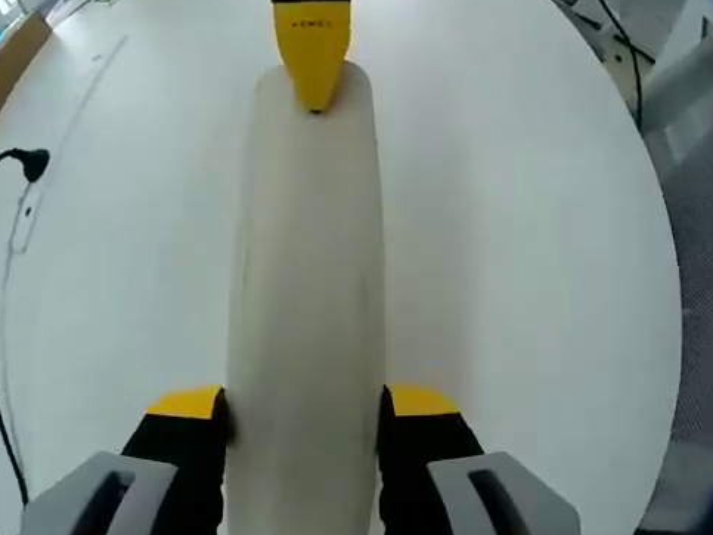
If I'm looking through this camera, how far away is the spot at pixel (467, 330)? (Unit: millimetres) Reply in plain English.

The distance from the camera to the spot at pixel (467, 330) is 150 millimetres.

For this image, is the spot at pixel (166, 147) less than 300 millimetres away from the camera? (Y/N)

Y

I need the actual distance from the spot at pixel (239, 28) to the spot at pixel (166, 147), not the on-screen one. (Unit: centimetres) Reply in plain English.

The vector from the spot at pixel (239, 28) to the spot at pixel (166, 147) has a length of 14.8 centimetres.

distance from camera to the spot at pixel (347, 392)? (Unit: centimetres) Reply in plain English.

The spot at pixel (347, 392) has a depth from the camera of 9.5 centimetres.

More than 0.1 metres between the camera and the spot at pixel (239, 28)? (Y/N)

Y

